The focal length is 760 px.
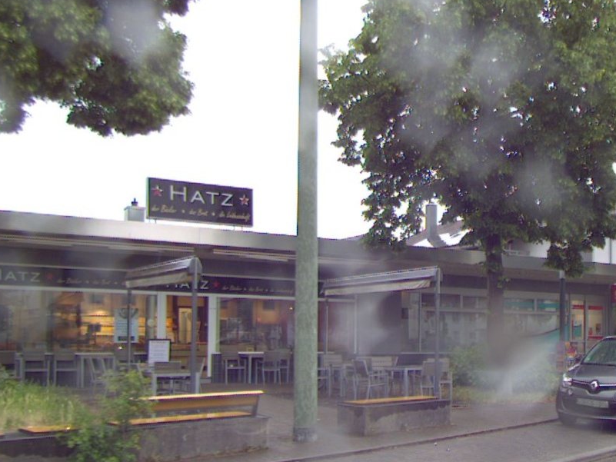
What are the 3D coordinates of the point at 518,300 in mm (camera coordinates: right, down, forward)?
(7493, 2360, 26148)

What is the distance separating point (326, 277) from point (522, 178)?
528cm

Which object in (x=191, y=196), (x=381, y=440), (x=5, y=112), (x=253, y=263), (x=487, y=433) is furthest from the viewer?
(x=253, y=263)

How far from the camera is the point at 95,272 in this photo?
1987cm

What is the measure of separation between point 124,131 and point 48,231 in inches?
196

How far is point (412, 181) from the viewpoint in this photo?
66.8ft

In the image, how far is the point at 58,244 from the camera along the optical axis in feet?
64.3

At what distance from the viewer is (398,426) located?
11.1m

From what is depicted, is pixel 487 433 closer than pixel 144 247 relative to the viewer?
Yes

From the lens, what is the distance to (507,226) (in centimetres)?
1771

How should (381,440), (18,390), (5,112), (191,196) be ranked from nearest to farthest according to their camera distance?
(381,440) < (18,390) < (5,112) < (191,196)

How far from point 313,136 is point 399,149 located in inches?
346

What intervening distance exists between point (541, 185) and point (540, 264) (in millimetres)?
8541

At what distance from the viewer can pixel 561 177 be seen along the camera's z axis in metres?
16.5

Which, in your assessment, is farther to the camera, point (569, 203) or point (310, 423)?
point (569, 203)

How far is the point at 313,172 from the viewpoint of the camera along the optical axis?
10788 mm

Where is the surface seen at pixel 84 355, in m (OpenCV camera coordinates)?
(-4.56, 2.49, 16.05)

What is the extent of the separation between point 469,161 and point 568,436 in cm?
861

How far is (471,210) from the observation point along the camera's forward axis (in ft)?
66.9

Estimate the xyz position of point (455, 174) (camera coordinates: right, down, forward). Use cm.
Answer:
(363, -132, 1840)

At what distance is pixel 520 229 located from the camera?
58.7 feet

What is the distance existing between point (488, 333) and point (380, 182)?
4573 mm

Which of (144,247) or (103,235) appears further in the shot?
(144,247)
